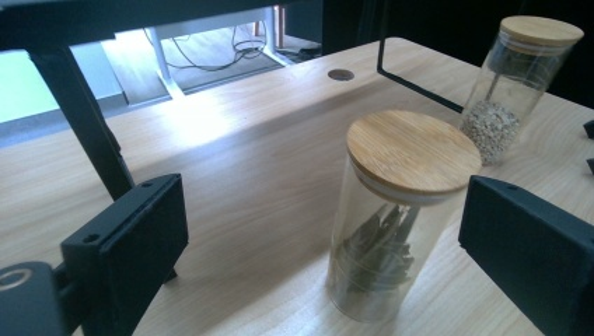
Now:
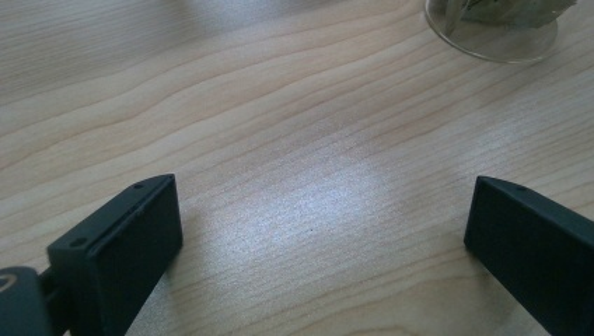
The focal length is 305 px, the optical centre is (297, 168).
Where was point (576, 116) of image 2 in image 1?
out of view
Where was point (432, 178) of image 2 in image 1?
out of view
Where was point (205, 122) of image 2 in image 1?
out of view
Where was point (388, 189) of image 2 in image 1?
out of view
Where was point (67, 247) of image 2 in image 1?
on the gripper
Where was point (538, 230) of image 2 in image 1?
on the gripper
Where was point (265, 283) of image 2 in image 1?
out of view
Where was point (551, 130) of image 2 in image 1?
out of view
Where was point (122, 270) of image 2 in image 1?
on the gripper
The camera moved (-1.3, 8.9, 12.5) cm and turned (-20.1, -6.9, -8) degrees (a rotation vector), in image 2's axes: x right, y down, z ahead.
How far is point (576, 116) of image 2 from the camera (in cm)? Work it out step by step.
Same point in image 1: out of view, so can't triangulate
Estimated depth ≈ 12.1 cm
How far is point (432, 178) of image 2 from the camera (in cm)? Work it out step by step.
Same point in image 1: out of view, so can't triangulate
Estimated depth ≈ 10.9 cm
